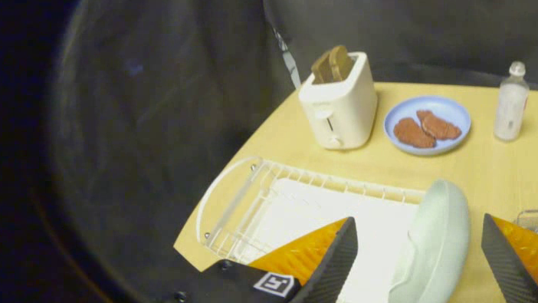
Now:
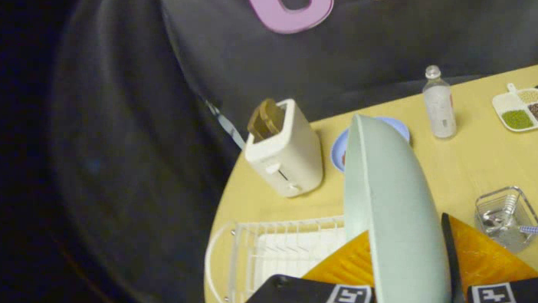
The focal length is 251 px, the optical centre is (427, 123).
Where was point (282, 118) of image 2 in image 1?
[349, 68]
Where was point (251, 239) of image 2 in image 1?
[269, 180]
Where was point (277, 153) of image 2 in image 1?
[333, 101]
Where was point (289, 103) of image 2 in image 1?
[361, 56]
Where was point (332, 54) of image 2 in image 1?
[418, 25]
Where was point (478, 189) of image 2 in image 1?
[519, 201]
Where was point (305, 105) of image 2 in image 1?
[375, 64]
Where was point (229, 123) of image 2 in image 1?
[292, 60]
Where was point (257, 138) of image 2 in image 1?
[317, 80]
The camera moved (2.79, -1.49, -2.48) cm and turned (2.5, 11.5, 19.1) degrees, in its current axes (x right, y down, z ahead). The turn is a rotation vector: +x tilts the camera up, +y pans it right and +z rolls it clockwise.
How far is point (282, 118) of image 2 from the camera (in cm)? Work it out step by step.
In image 1: (349, 68)
Lens distortion: too large to triangulate
Depth ≈ 52.5 cm
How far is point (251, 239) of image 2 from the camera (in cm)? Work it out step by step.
In image 1: (269, 180)
Lens distortion: too large to triangulate
Depth ≈ 39.6 cm
